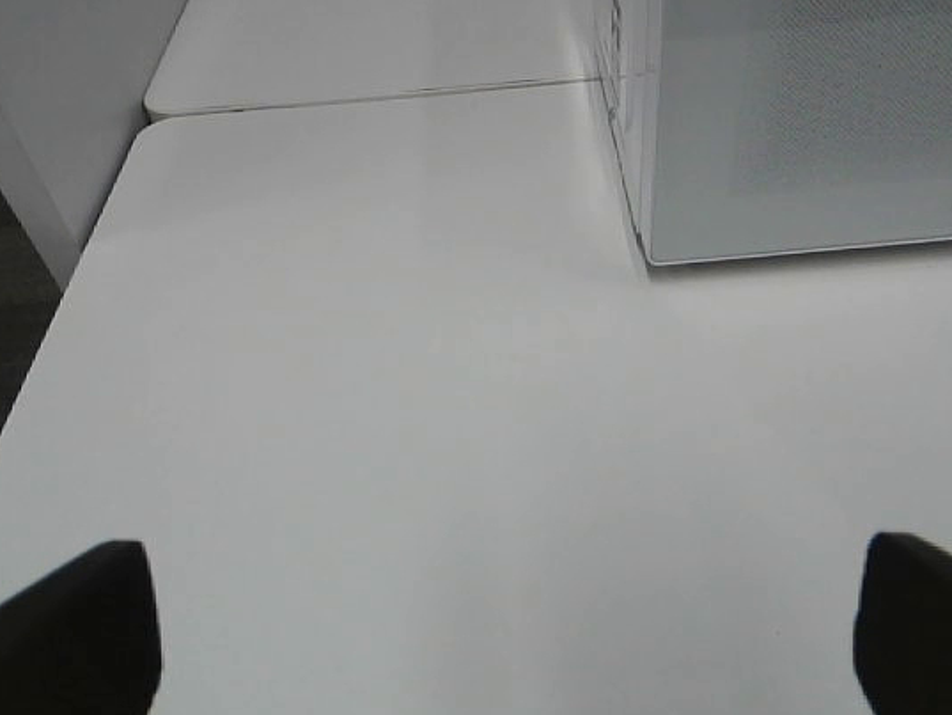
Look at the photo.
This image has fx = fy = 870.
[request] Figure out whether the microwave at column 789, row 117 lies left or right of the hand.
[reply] right
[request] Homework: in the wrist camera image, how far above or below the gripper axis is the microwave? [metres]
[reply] up: 0.034
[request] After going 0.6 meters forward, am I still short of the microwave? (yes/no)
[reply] No
